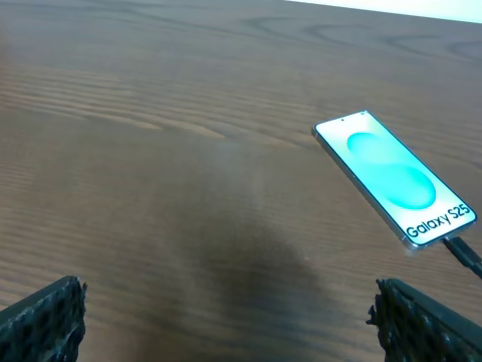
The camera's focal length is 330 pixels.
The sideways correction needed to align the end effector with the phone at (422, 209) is 15.5 centimetres right.
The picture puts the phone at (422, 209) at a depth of 26.0 centimetres.
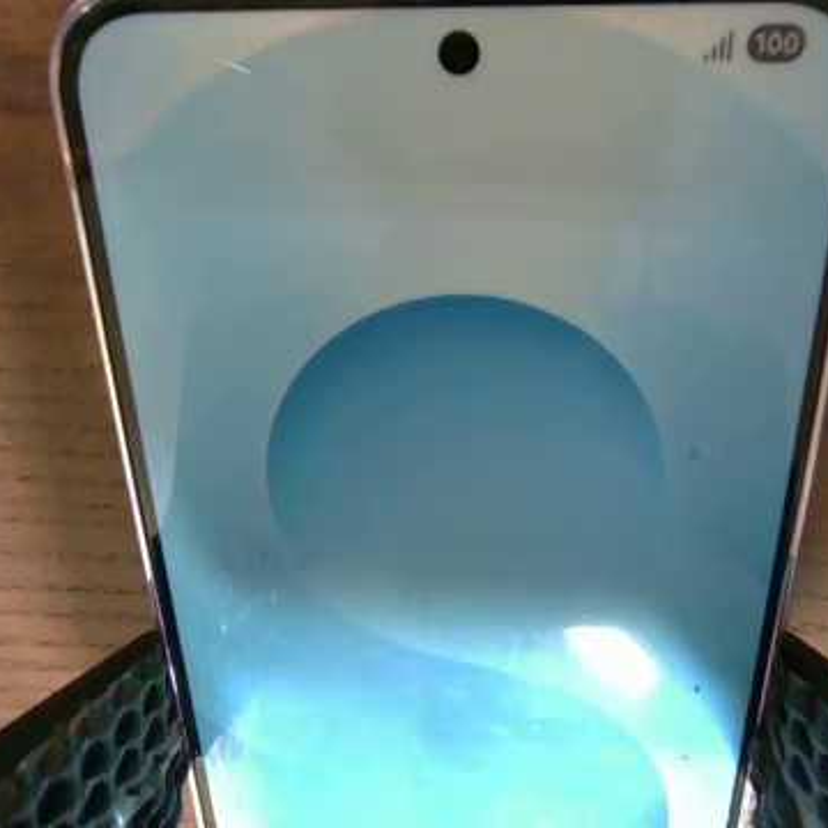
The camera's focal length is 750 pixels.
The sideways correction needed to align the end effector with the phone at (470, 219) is 0.2 centimetres right.
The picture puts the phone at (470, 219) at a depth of 6.5 centimetres.
